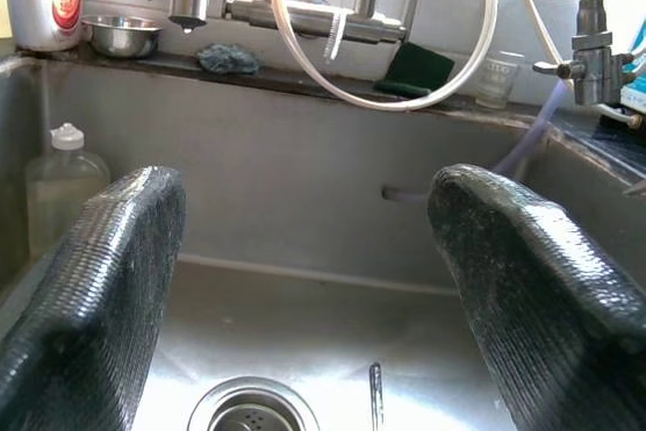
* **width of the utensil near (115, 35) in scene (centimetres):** 7
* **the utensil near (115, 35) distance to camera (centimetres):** 47
